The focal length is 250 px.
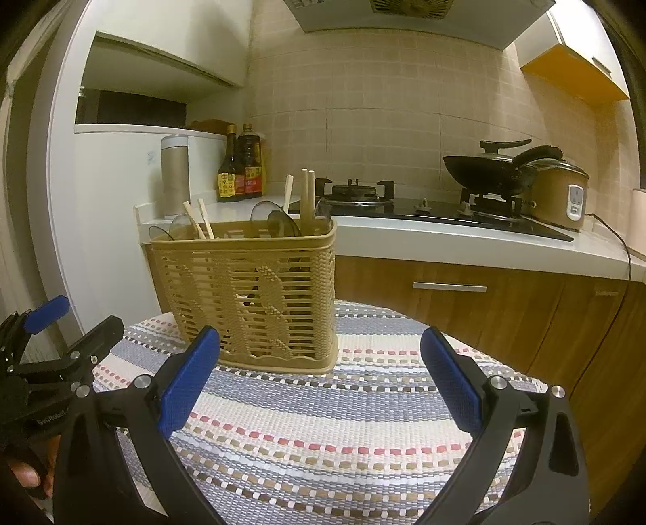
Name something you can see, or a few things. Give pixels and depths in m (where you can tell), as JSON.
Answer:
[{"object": "basket", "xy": [250, 295], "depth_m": 0.209}, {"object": "rice cooker", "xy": [561, 194]}, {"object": "black wok", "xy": [489, 170], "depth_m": 0.488}, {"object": "gas hob", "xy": [404, 202]}]

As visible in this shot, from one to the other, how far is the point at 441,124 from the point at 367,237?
0.734 m

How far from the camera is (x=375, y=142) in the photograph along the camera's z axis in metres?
0.851

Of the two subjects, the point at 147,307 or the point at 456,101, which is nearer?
the point at 147,307

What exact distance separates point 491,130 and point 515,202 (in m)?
0.415

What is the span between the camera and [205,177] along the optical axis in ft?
2.429

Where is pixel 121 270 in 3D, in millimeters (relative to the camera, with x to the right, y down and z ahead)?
(-476, 18, 445)

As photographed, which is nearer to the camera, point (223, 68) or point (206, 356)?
point (206, 356)

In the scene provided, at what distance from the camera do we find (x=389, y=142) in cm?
84.0

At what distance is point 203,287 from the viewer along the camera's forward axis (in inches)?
8.36

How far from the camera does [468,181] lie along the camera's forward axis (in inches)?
22.97

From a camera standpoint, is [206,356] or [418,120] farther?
[418,120]

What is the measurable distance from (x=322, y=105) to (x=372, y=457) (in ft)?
3.405

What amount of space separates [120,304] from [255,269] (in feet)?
1.649

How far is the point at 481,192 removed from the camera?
0.580 m

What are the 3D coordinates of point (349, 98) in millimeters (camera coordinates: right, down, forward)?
(105, -636, 809)

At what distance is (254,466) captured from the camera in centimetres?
13.8

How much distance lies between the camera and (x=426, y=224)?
16.39 inches
